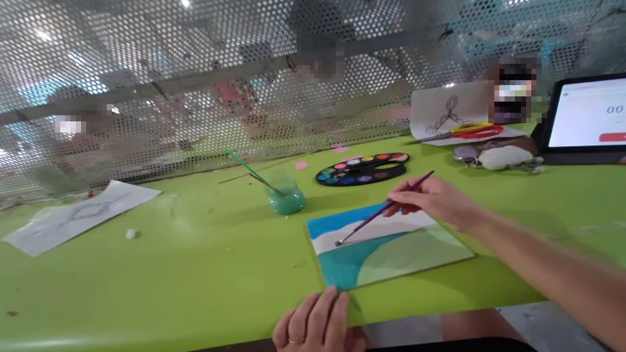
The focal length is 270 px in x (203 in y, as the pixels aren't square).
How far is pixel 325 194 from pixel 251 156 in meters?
0.366

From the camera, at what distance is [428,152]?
24.78 inches

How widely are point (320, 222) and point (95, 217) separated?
57.2 centimetres

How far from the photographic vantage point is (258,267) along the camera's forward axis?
0.354 meters

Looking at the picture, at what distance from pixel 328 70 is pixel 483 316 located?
1.367 meters

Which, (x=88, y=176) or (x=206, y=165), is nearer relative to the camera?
(x=206, y=165)

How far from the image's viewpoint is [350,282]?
0.286 meters

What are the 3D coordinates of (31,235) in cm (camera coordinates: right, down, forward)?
(-64.8, 18.3, 62.6)

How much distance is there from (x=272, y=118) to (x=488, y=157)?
829mm

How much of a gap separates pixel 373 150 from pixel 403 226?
375mm

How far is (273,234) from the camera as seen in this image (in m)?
0.430

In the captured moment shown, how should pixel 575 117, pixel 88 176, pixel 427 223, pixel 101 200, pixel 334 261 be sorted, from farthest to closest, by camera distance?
1. pixel 88 176
2. pixel 101 200
3. pixel 575 117
4. pixel 427 223
5. pixel 334 261

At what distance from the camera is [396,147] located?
2.272 ft

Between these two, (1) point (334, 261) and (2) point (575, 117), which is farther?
(2) point (575, 117)

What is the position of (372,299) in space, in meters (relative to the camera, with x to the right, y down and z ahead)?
(0.066, 0.176, 0.260)

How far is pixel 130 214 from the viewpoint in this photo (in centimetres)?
63.3

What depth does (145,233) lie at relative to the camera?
527mm

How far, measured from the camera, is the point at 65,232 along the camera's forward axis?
1.994 ft

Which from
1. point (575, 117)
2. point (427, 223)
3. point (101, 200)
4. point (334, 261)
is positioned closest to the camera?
point (334, 261)

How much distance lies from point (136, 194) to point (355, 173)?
1.899 feet

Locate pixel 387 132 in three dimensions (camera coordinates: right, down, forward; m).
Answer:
(0.215, -0.156, 0.814)

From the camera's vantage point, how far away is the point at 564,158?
47.8 centimetres

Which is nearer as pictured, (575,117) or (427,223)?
(427,223)
